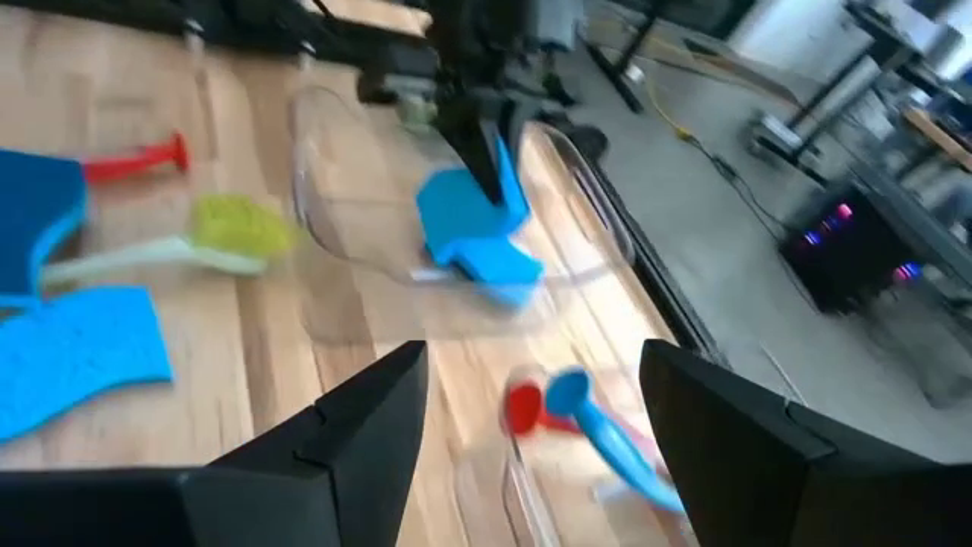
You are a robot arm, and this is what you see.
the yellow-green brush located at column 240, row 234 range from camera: 33.4 cm
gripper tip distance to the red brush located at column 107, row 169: 38.2 cm
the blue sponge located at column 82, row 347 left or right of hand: left
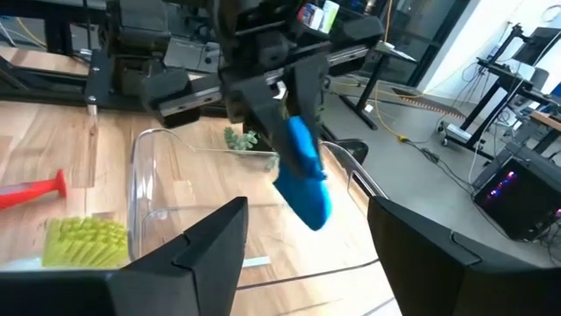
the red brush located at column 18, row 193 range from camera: 27.0 cm
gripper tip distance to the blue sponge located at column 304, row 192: 8.2 cm
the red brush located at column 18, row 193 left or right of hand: left
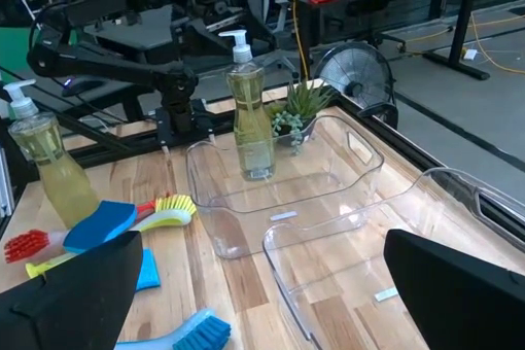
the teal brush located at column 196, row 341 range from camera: 34.5 cm
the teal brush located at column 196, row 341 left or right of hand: left
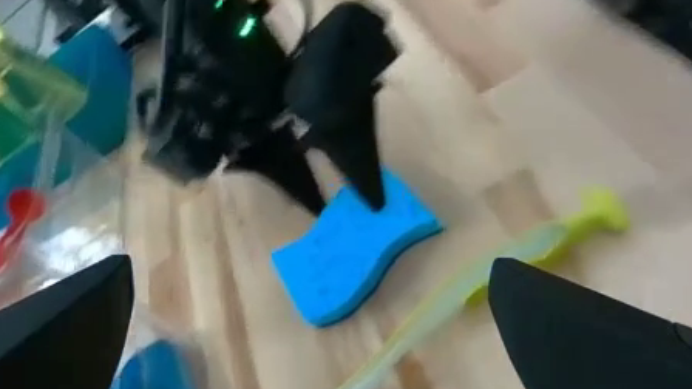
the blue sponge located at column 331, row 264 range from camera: 32.9 cm
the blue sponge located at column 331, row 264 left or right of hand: right
